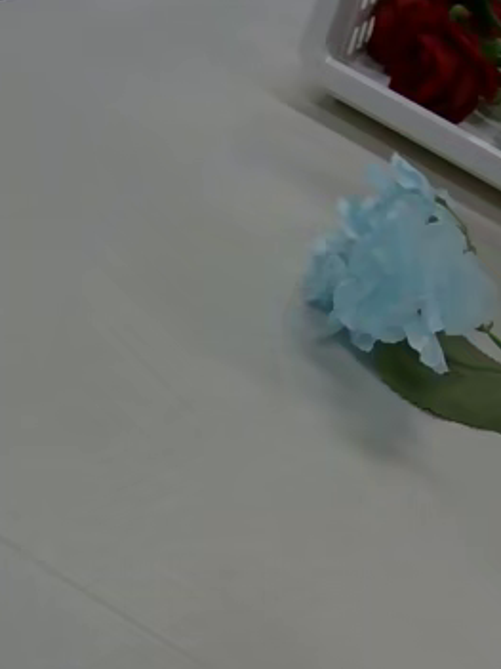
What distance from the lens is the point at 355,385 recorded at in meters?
0.408

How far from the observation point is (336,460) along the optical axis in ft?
1.194

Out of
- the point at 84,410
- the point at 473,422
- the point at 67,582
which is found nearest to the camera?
the point at 67,582

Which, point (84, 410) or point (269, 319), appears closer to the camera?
point (84, 410)

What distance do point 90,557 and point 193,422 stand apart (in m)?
0.089

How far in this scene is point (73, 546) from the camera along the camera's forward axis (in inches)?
11.38

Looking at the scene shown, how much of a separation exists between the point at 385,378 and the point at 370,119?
0.325 meters

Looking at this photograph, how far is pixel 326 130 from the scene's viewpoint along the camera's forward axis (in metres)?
0.625

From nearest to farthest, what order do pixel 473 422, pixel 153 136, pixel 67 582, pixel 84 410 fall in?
pixel 67 582
pixel 84 410
pixel 473 422
pixel 153 136

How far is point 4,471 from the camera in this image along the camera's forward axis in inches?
12.03

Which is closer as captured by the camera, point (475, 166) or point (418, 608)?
point (418, 608)

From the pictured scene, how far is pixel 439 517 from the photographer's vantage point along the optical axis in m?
0.356

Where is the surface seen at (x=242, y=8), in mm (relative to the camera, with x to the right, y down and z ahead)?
(-6, -306, 755)

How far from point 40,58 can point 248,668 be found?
45.6cm

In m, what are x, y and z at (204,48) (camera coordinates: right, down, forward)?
(-0.037, -0.236, 0.663)

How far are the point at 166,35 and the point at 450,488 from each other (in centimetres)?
46.3

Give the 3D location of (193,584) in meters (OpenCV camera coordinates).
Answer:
(-0.023, 0.100, 0.291)

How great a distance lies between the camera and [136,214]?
0.463 meters

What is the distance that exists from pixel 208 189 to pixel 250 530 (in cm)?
26.1

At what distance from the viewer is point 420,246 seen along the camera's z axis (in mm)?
390

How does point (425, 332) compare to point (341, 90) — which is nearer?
point (425, 332)

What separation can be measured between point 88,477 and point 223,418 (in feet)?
0.248

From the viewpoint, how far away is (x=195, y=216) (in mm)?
480
